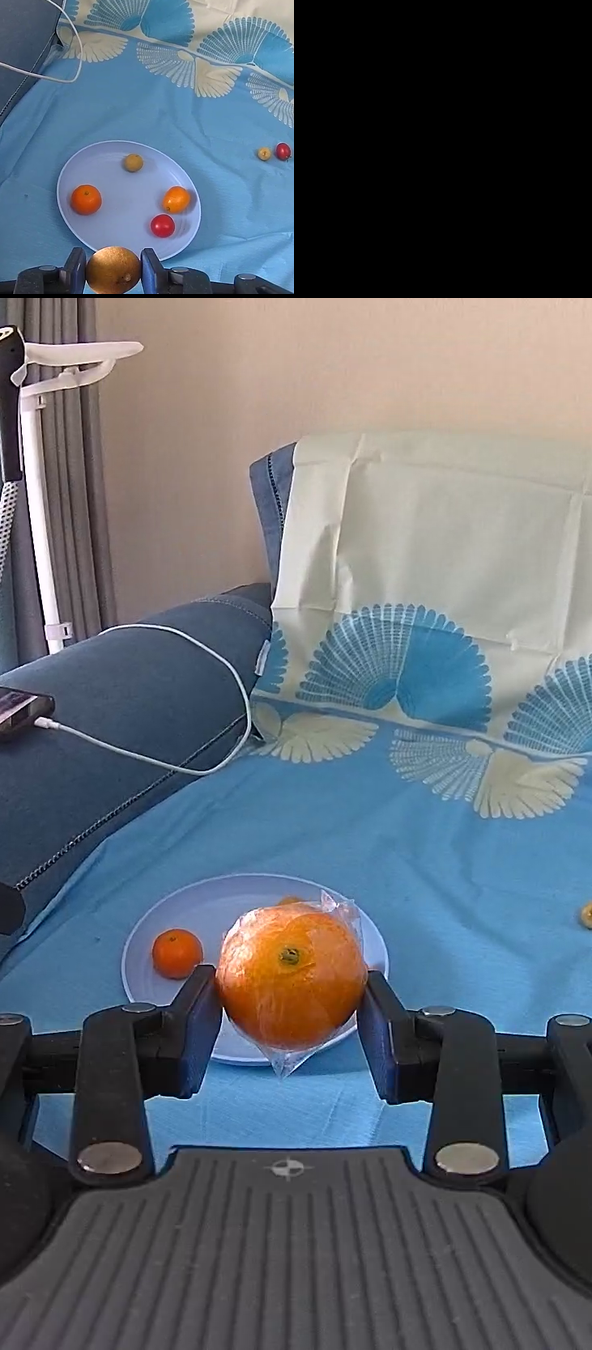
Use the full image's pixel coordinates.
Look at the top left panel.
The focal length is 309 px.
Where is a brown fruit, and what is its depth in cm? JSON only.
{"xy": [113, 271], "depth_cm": 12.9}
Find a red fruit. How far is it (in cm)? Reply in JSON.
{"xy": [162, 226], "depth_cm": 37.9}
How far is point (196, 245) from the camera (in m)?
0.394
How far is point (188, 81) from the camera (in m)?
0.608
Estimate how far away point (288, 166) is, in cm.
53.2
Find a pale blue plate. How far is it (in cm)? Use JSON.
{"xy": [123, 194], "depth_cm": 41.8}
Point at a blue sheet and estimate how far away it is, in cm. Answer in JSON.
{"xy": [248, 227], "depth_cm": 42.8}
